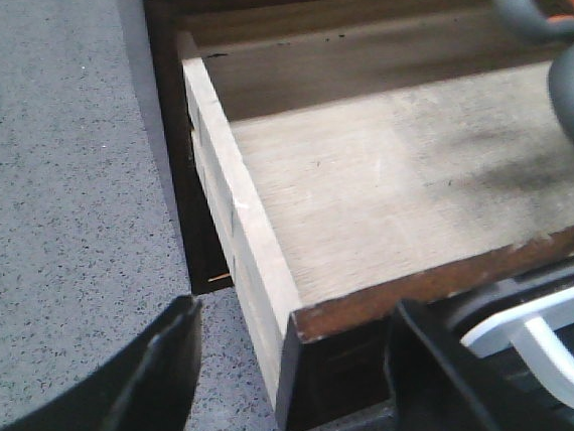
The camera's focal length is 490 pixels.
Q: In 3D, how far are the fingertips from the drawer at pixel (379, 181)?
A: Distance from the claw tips to the drawer at pixel (379, 181) is estimated at 15.4 cm.
